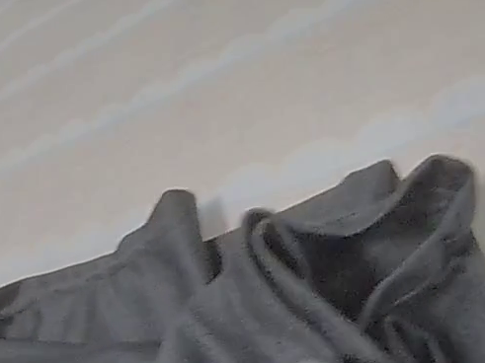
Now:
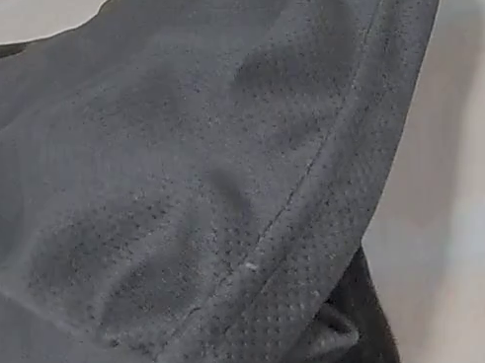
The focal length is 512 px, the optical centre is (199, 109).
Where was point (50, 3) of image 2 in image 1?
[36, 197]
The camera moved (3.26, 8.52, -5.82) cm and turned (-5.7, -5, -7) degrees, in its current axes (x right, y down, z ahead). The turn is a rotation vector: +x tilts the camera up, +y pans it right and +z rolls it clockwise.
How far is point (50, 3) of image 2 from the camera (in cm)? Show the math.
In image 1: (36, 197)
Lens distortion: too large to triangulate
Depth by eye ≈ 35.1 cm
